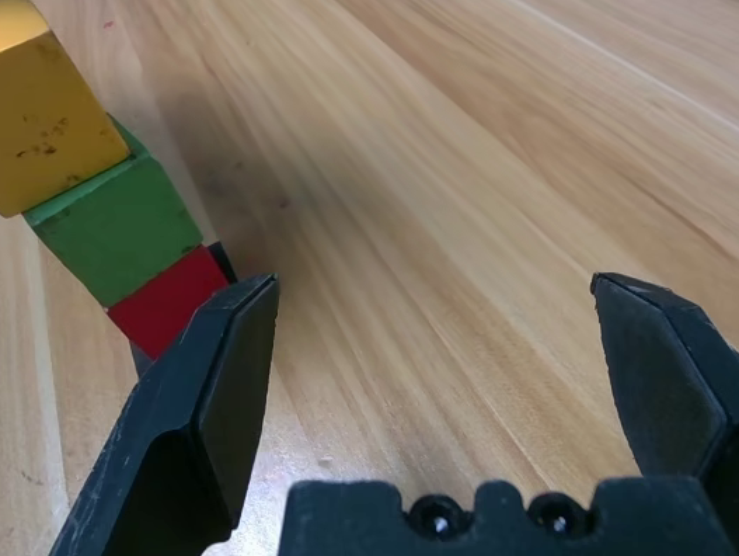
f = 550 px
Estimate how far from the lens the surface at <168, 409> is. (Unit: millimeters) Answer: about 81 mm
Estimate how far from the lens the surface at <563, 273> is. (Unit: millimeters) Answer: about 210 mm
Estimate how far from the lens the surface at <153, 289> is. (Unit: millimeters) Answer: about 190 mm
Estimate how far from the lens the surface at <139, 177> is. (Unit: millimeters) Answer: about 165 mm
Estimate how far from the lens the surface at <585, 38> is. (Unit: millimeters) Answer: about 312 mm
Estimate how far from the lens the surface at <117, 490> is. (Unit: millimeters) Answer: about 70 mm
